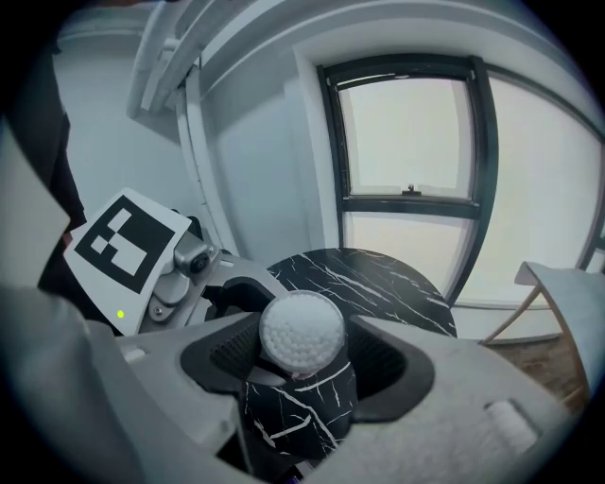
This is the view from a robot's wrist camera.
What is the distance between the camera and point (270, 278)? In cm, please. 15.1 cm.
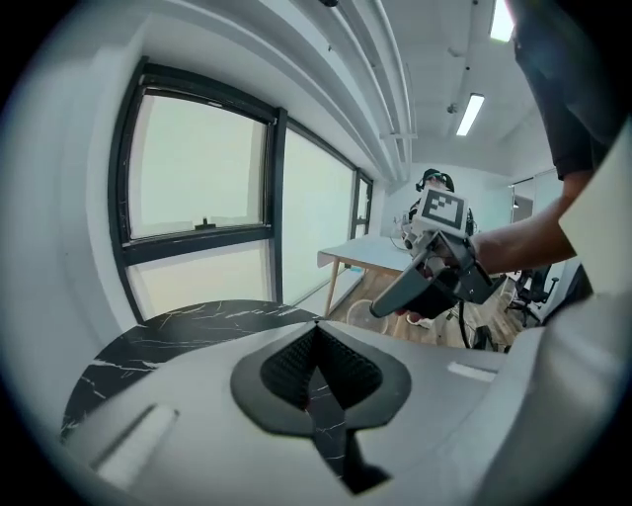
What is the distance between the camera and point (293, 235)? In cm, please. 132.5 cm.
